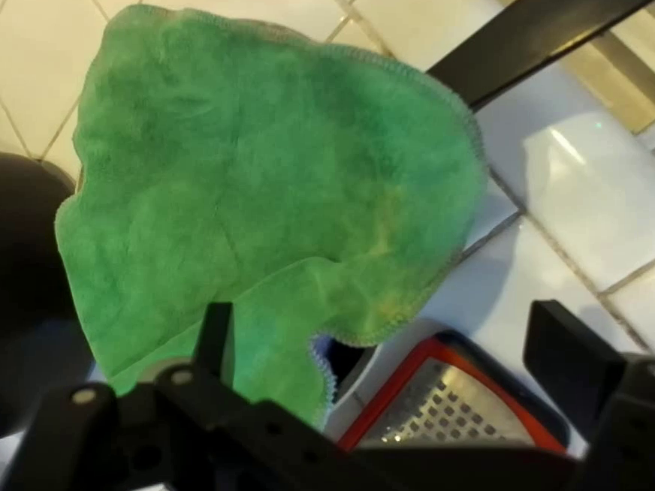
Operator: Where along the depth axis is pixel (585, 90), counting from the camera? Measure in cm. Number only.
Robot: 21
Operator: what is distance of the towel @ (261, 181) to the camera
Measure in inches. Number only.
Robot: 8
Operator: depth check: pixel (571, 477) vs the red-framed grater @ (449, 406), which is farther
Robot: red-framed grater @ (449, 406)
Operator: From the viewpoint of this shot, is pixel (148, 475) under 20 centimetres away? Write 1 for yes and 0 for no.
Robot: 1
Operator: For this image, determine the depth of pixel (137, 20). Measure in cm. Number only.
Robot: 21
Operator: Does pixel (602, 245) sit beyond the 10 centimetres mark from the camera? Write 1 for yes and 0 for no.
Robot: 1
